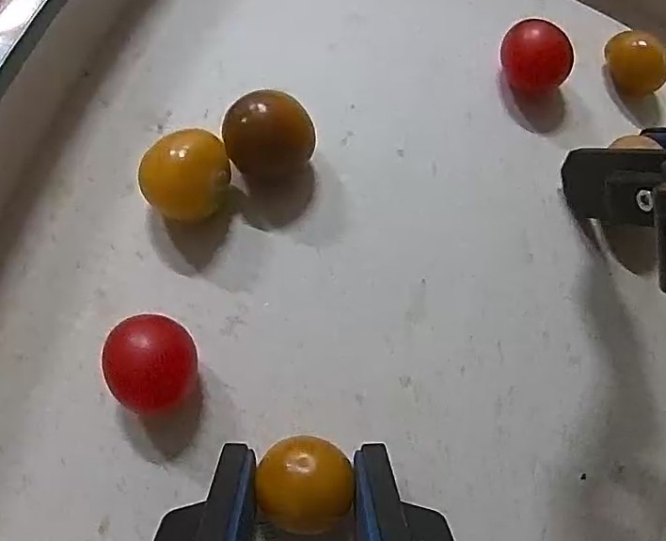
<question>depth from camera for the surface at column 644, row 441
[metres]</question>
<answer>Around 0.139 m</answer>
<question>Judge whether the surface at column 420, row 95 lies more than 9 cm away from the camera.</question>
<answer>Yes</answer>
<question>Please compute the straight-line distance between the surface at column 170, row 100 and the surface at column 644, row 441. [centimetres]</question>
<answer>Around 16.4 cm</answer>
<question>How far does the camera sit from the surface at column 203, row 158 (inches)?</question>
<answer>Around 5.1 in</answer>
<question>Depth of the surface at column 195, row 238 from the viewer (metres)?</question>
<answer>Around 0.142 m</answer>
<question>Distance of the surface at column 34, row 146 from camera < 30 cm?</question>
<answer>Yes</answer>
